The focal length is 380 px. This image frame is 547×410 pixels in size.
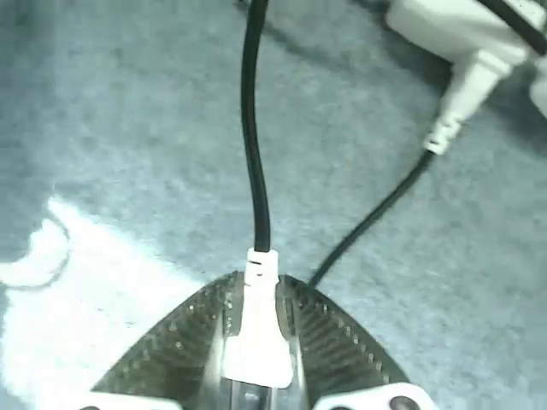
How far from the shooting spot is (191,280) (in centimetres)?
15.8

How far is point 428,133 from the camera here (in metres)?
0.160

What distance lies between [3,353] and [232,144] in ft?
0.409

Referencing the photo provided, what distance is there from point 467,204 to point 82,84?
0.163 metres

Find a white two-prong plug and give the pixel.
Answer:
(255, 342)

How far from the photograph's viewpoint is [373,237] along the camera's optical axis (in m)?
0.162

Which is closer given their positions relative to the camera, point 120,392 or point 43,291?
point 120,392

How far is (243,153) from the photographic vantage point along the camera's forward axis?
0.512 feet

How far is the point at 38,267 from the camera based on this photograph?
0.153 metres

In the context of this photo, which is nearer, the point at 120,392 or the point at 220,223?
the point at 120,392

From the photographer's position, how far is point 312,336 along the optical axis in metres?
0.095

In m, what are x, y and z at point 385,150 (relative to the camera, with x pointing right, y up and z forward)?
(0.042, 0.023, 0.160)

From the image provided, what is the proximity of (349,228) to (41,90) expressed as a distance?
0.438ft

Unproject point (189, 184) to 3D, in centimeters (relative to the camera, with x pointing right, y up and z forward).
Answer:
(-3.8, 0.8, 15.5)

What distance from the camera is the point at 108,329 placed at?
0.156 meters

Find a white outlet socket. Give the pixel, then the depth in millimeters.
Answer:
[436, 26], 136 millimeters

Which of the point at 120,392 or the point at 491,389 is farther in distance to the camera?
the point at 491,389

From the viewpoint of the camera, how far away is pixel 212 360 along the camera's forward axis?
0.088 m
